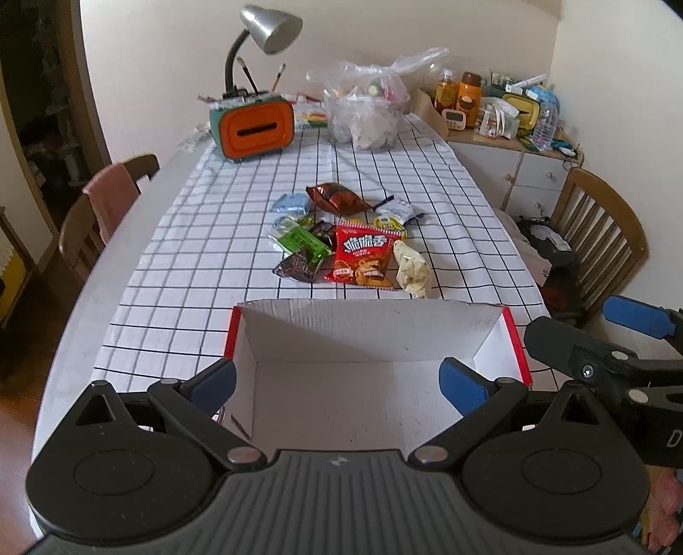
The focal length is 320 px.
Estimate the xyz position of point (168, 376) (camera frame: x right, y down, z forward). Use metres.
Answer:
(-0.214, 0.117, 0.353)

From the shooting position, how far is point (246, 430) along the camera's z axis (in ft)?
0.97

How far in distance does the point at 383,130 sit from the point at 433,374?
2.035 ft

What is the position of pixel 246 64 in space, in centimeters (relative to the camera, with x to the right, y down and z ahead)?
(-32.2, -77.6, 90.1)

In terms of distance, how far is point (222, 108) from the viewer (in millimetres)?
629

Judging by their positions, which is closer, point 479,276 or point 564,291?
point 479,276

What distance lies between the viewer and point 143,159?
77.2 cm

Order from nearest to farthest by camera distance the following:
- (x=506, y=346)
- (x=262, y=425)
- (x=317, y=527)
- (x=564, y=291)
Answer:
1. (x=317, y=527)
2. (x=506, y=346)
3. (x=262, y=425)
4. (x=564, y=291)

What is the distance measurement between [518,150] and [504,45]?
48.4 centimetres

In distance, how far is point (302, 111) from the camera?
0.93 metres

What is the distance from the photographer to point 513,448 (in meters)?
0.06

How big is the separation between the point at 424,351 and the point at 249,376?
202 millimetres

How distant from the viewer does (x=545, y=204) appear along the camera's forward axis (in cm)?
101.0

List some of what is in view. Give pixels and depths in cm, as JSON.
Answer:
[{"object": "pale yellow bag", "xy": [410, 270], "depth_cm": 42.4}, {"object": "green packet", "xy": [298, 240], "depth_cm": 49.2}, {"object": "dark packet", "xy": [298, 268], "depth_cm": 44.4}, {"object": "red chip bag", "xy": [363, 255], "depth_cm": 45.0}, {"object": "orange tissue box", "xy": [255, 127], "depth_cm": 67.9}, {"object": "cluttered white cabinet", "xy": [512, 157], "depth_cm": 88.3}]

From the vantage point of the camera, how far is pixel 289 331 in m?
0.33

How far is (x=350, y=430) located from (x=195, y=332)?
24.0 centimetres

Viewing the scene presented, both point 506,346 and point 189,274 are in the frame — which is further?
point 189,274

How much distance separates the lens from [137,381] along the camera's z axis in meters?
0.34
